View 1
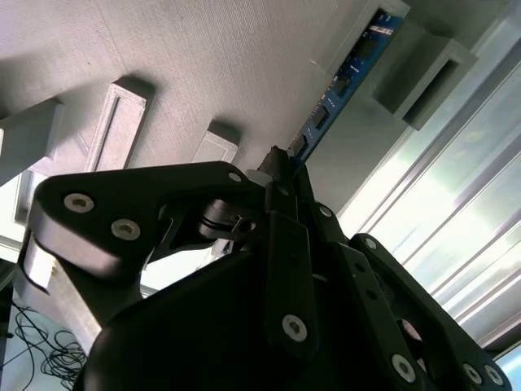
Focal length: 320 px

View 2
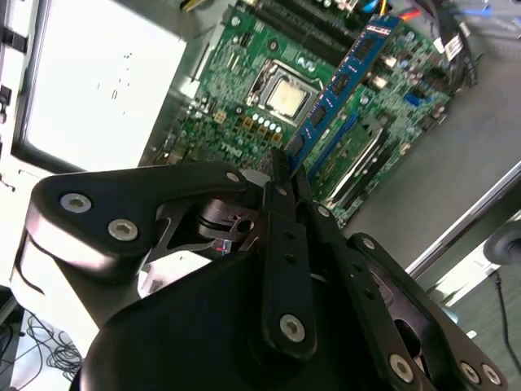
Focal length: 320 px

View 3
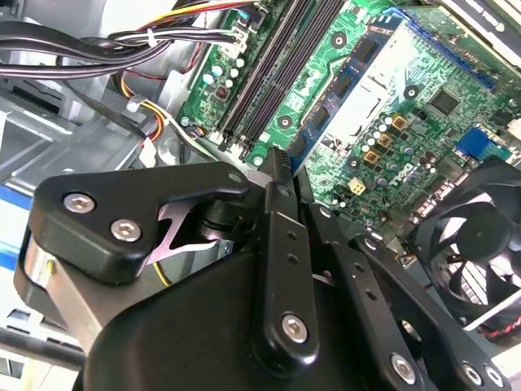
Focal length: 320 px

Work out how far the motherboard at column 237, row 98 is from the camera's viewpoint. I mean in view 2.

Approximately 35 centimetres

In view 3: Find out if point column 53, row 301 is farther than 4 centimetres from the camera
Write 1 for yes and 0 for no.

1

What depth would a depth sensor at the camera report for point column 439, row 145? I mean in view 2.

Approximately 33 centimetres

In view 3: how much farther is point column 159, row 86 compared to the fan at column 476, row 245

Approximately 6 centimetres

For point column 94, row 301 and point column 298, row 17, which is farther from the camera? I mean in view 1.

Point column 298, row 17

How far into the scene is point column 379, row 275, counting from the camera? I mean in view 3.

Approximately 11 centimetres

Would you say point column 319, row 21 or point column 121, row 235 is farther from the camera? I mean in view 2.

Point column 319, row 21

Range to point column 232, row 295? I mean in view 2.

Approximately 8 centimetres

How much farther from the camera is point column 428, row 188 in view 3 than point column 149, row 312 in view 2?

24 centimetres

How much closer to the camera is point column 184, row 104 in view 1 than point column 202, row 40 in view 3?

4 centimetres

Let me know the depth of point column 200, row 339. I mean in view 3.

Approximately 6 centimetres

